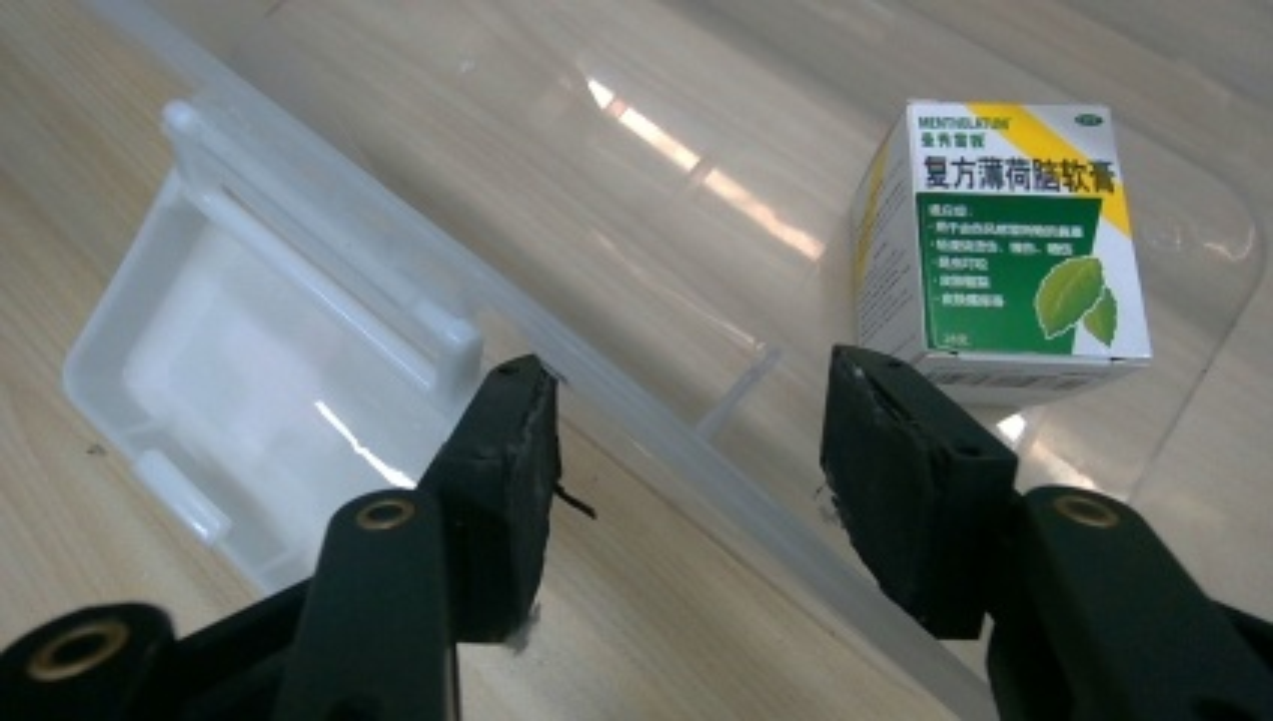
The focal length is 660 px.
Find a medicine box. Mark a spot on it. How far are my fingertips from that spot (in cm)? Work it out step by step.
Where the fingertips would meet: pixel (687, 398), depth ≈ 11.2 cm
Medicine box: pixel (1004, 250), depth ≈ 13.8 cm
Ahead = object depth - fingertip depth = 13.8 - 11.2 = 2.6 cm
Right of the fingertips ≈ 6.9 cm
Down from the fingertips ≈ -3.0 cm
Distance = √(ahead² + right² + down²) = √(2.6² + 6.9² + (-3.0)²) = 8.0 cm
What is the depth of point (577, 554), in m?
0.171
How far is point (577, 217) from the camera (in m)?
0.199
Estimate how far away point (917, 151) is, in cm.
14.6
